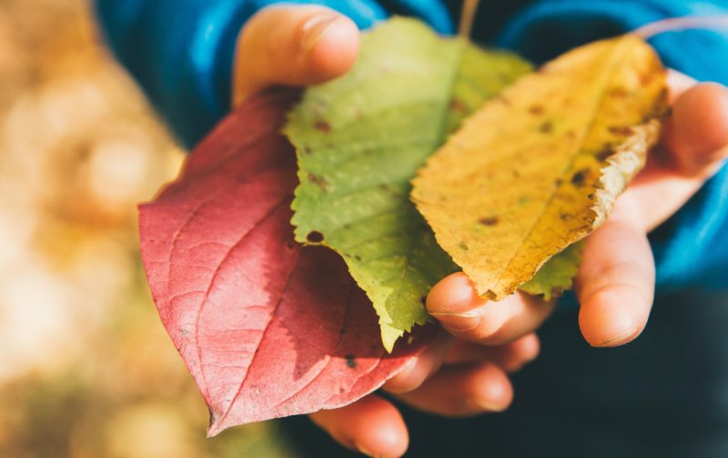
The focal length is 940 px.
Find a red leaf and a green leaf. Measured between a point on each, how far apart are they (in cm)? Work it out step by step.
Red leaf: pixel (257, 283), depth ≈ 16.4 cm
Green leaf: pixel (386, 154), depth ≈ 18.3 cm
Gap across the image ≈ 3.3 cm
Depth gap = 18.3 - 16.4 = 1.9 cm
Total distance = √(gap across the image² + depth gap²) = √(3.3² + 1.9²) = 3.8 cm
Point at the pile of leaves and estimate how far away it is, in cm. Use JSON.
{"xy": [388, 207], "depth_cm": 17.4}
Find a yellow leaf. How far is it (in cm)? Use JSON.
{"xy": [543, 161], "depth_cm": 18.2}
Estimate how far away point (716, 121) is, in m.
0.177
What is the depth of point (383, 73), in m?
0.199
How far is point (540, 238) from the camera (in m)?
0.164
